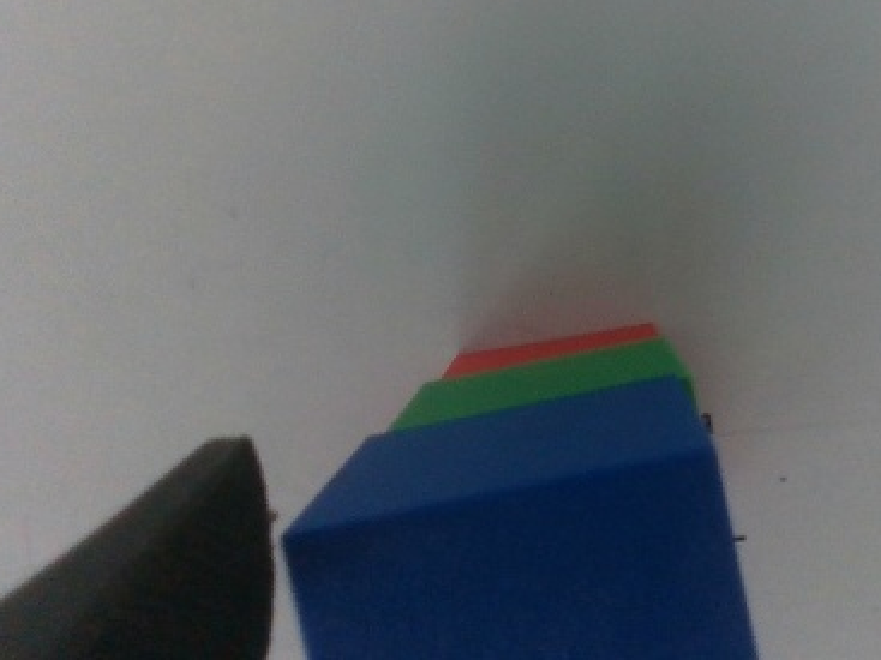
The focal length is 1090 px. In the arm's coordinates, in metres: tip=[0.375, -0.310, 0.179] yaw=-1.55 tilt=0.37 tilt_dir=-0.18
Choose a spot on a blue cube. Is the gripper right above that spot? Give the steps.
Blue cube: at (517, 541)
Spot straight below the gripper: (555, 362)
Offset right in the image ≈ -0.010 m
Offset up in the image ≈ -0.015 m
Image right, in the arm's axes = (cos(yaw), sin(yaw)) = (cos(-1.55), sin(-1.55)) = (0.021, -1.000)
Image up, in the arm's axes = (-sin(yaw), cos(yaw)) = (1.000, 0.021)
Move = offset right × image right + offset up × image up = -0.010 × (0.021, -1.000) + (-0.015) × (1.000, 0.021) = (-0.015, 0.010) m
New position = tip + move = (0.375, -0.310) + (-0.015, 0.010) = (0.360, -0.300) m
Length of the move = √((-0.015)² + 0.010²) = 0.018 m
Lined up (within 0.02 m)? 0.018 < 0.02, so yes
